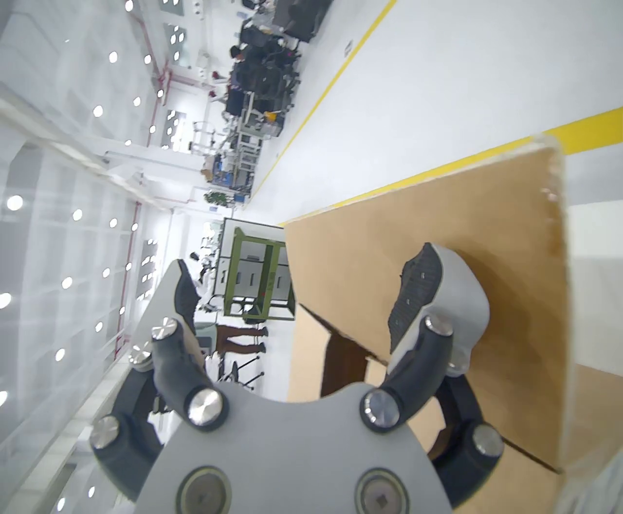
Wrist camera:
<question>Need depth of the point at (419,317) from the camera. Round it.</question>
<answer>8 cm</answer>
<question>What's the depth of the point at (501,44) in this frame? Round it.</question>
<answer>75 cm</answer>
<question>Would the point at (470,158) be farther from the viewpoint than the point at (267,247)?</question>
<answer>No</answer>
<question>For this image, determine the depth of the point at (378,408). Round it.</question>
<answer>6 cm</answer>
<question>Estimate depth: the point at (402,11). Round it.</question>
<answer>132 cm</answer>
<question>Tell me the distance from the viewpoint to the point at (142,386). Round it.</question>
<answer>7 cm</answer>
